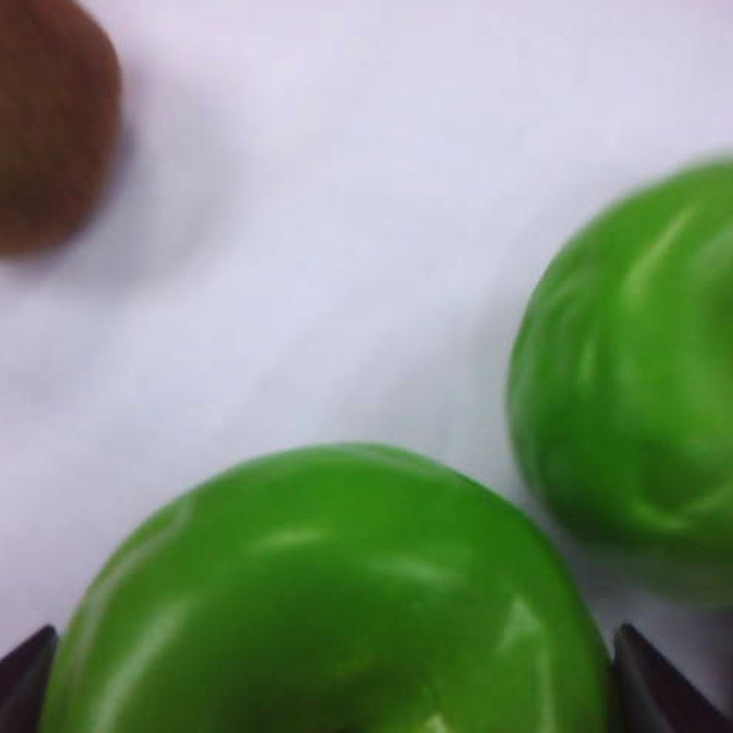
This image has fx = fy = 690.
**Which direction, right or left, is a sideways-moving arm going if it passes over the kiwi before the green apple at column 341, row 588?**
right

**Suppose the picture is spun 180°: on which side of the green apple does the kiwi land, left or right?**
right

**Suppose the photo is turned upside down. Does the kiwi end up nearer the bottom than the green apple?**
yes

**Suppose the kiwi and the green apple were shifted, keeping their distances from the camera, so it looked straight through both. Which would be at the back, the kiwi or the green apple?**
the kiwi

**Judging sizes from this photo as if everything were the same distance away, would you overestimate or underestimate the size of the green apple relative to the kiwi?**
overestimate

